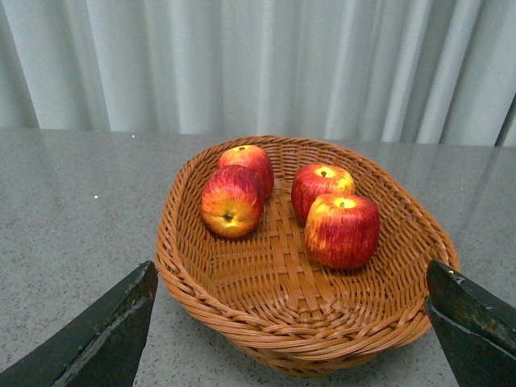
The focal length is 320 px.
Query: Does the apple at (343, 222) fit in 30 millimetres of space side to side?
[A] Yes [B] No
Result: [B] No
